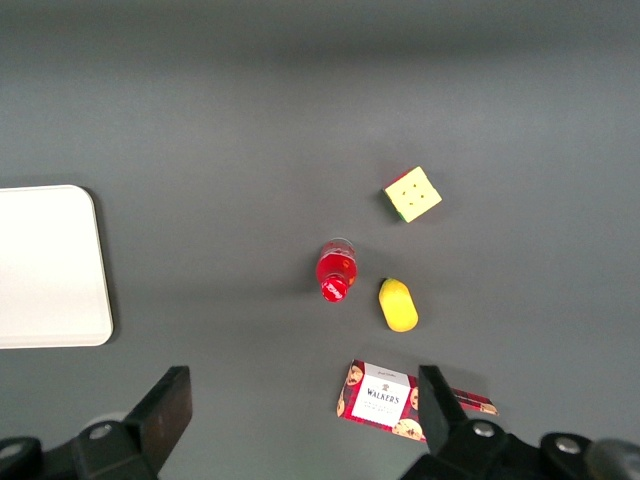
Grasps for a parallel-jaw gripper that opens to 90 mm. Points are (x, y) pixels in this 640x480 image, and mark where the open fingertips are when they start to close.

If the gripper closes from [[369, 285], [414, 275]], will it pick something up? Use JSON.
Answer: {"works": false, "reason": "slips"}

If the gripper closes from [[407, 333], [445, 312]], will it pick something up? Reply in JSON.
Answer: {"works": false, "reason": "slips"}

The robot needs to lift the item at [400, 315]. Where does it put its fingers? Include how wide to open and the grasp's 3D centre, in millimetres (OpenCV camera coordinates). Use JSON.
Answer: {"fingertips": [[376, 310], [417, 296]], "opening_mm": 66, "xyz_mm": [110, 97, 589]}

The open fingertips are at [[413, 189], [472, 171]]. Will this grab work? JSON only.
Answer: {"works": false, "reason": "finger_hits_object"}

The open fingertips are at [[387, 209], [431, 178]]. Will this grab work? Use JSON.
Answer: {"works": true}

